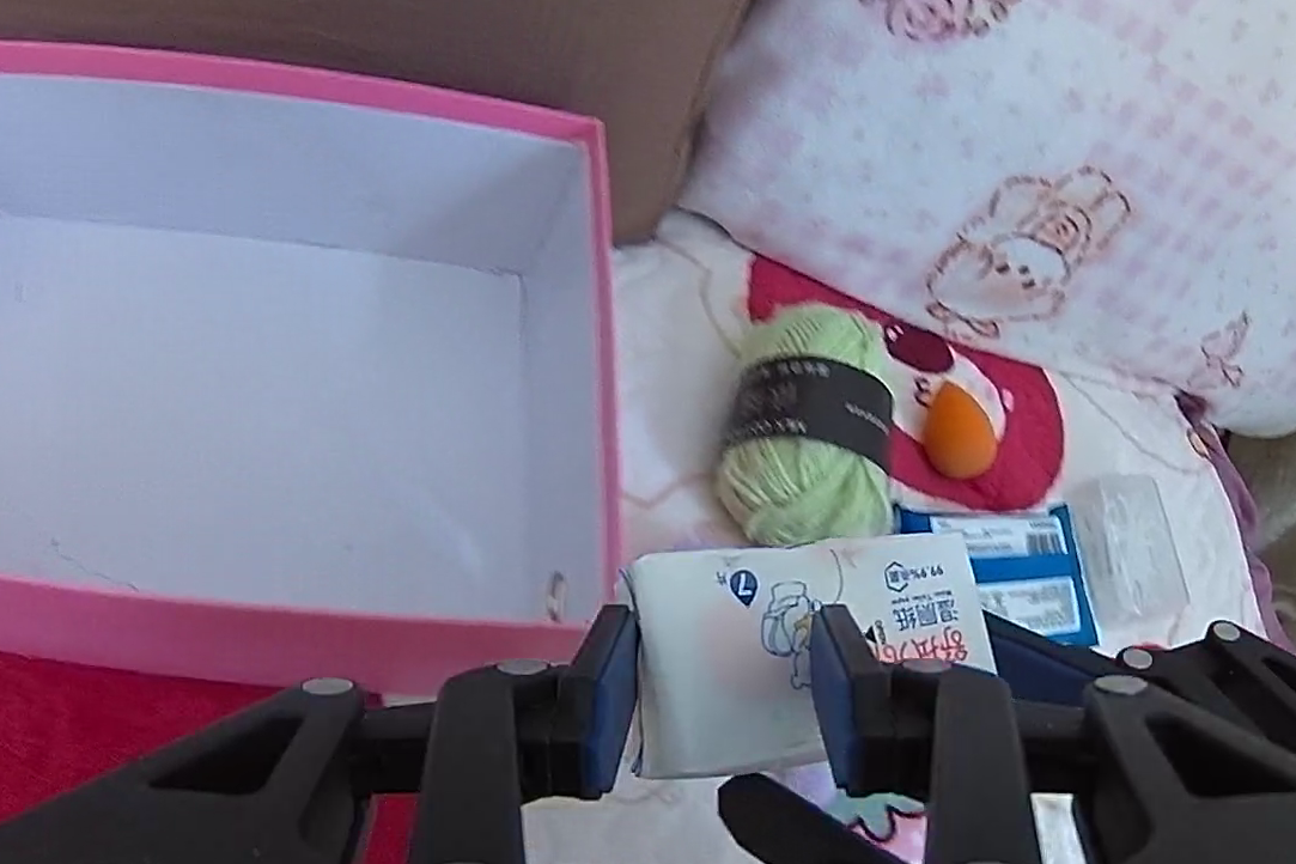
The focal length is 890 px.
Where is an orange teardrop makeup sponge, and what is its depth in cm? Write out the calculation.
Pixel: (961, 433)
Endpoints: (935, 391), (977, 476)
Size in the image = sqrt((977 - 935)^2 + (476 - 391)^2) = 95 px
Real size ≈ 5.3 cm
Depth = focal length * real size / size in the image = 890 * 5.3 / 95 = 49.7 cm
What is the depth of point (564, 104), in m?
0.349
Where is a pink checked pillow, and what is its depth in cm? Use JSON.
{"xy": [1132, 42], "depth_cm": 38.3}
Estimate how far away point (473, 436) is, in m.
0.372
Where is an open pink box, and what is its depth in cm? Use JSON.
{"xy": [259, 610], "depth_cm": 20.1}
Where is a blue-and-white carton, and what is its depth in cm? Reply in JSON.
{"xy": [1012, 563], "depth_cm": 44.7}
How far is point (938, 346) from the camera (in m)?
0.528
